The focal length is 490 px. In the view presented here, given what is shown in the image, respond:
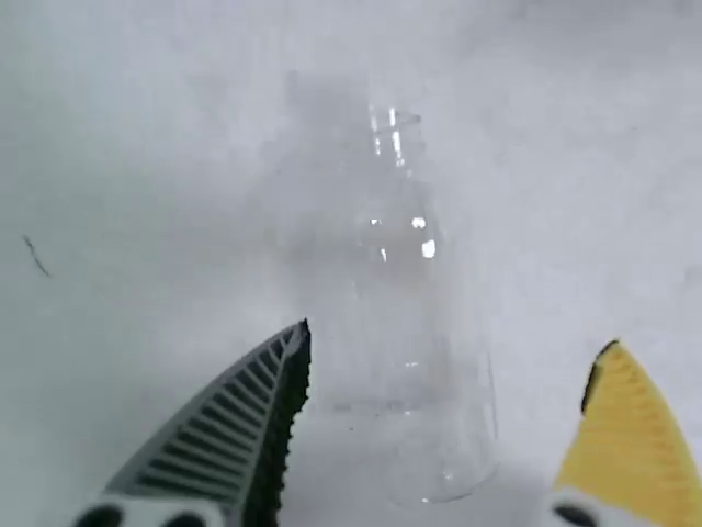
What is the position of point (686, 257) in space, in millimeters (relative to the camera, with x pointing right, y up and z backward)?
(110, 2, -163)

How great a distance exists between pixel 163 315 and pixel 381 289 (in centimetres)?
7.8

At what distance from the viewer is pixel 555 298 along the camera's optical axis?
169 mm

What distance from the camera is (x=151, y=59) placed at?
0.15 meters

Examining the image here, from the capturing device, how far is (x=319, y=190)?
0.16 meters

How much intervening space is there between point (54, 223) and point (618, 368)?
0.17 meters

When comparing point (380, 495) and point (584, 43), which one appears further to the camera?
point (380, 495)

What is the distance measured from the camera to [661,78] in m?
0.15

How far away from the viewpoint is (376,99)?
152 millimetres

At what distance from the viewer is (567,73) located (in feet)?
0.48

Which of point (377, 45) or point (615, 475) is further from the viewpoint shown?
point (377, 45)

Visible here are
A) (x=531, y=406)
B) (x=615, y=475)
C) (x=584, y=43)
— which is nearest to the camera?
(x=615, y=475)

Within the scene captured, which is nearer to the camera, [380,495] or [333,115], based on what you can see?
[333,115]

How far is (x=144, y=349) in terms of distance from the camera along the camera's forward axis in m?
0.18

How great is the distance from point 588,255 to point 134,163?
152 millimetres

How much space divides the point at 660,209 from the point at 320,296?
11.4 cm

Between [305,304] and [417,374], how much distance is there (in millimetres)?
48

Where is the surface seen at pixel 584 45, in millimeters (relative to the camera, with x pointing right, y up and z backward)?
(68, 64, -146)

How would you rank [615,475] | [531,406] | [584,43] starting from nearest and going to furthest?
[615,475], [584,43], [531,406]

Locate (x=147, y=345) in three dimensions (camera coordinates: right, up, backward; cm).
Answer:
(-7.4, -2.9, -18.0)

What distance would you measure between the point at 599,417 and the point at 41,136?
0.18m

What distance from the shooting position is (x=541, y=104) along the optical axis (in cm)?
15.1

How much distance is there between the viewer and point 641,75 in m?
0.15
